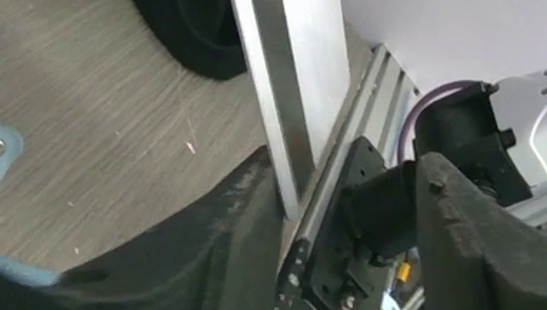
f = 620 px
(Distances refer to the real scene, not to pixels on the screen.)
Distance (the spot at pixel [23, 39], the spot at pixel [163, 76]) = 9 cm
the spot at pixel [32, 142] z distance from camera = 32 cm
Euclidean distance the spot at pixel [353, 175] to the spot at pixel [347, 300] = 12 cm
